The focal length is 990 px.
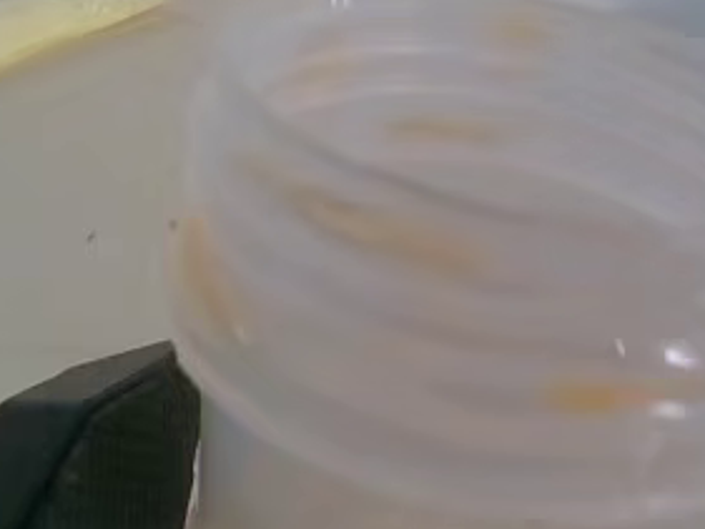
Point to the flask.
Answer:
(503, 445)

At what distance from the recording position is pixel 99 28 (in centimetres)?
51.9

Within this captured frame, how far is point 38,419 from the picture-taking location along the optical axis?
0.08 metres

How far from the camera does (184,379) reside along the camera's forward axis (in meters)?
0.10

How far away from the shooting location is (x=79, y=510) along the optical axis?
0.07 meters

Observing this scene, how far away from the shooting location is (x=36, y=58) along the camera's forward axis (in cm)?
49.2

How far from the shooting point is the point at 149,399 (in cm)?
8.7

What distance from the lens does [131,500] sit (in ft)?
0.27

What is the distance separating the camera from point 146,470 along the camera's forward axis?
3.37 inches
